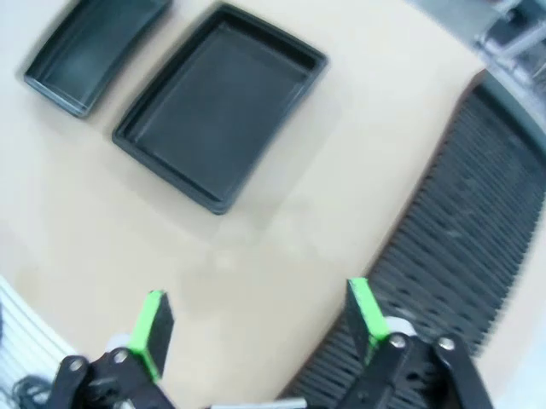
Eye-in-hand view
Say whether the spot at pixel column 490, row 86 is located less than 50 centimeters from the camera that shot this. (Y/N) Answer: Y
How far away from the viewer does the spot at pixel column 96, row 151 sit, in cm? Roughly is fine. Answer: About 29 centimeters
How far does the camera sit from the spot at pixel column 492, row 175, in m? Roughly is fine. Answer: About 0.29 meters
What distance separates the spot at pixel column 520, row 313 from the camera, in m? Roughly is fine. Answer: About 0.30 meters
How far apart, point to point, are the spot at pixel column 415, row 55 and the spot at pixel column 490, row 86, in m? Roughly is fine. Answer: About 0.10 meters
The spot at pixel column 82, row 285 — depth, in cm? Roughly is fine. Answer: About 28 centimeters
